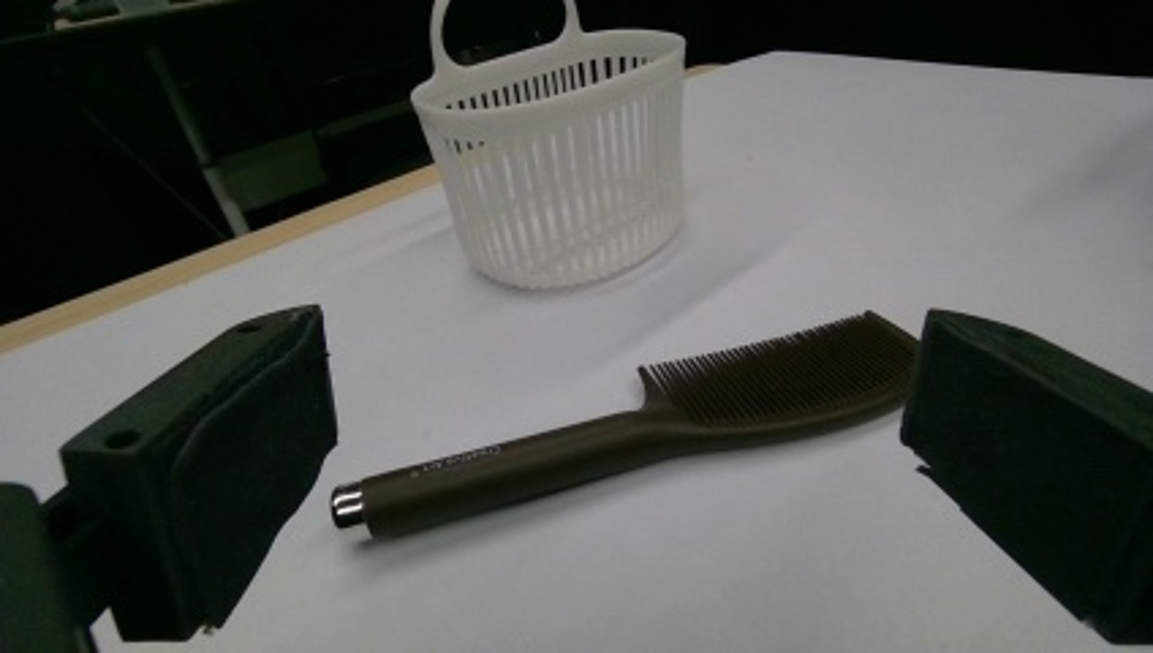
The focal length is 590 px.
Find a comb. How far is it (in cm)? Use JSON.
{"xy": [795, 387], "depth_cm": 21.3}
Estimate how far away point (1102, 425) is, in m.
0.061
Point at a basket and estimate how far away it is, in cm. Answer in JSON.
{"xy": [550, 121], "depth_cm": 23.7}
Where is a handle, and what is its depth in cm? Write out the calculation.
Pixel: (441, 491)
Endpoints: (336, 519), (673, 430)
Span in the image = √((673 - 336)² + (519 - 430)²) = 349 px
Actual span ≈ 10.9 cm
Distance from the camera = focal length × actual span / span in the image = 590 × 10.9 / 349 = 18.4 cm
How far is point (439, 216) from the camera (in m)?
0.390
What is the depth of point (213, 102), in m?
1.479
